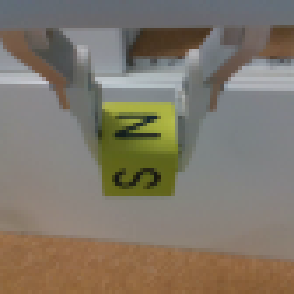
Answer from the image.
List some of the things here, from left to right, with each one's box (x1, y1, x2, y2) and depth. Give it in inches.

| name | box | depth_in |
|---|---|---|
| white box | [0, 70, 294, 259] | 17.0 |
| white box | [0, 28, 130, 74] | 14.6 |

